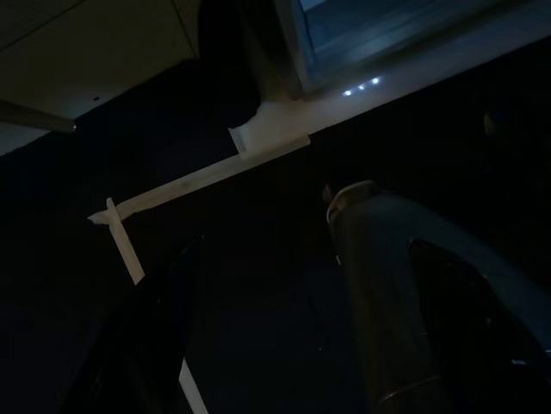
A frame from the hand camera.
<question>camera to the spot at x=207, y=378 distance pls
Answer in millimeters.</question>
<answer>635 millimeters</answer>
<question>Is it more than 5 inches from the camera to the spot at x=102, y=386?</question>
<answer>No</answer>
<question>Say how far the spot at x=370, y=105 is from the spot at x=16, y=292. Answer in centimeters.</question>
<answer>73.8 centimeters</answer>
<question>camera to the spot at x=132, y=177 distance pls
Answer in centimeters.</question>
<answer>60.5 centimeters</answer>
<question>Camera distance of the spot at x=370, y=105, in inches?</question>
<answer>20.8 inches</answer>
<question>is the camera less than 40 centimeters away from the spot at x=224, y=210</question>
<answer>No</answer>
